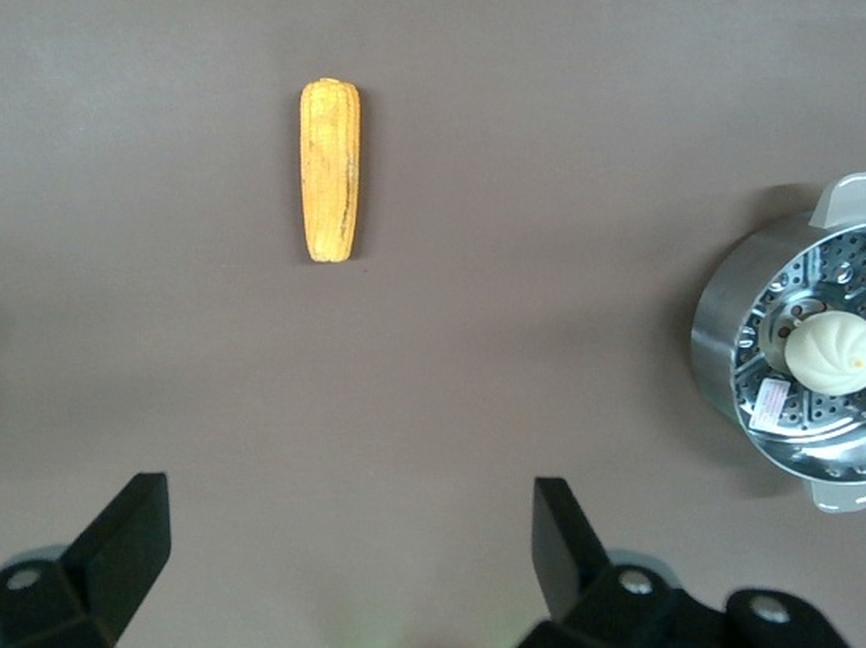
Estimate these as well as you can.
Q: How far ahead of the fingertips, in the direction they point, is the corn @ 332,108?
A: 36.0 cm
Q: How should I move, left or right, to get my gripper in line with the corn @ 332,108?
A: Left
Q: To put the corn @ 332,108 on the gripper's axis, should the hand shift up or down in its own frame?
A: Up
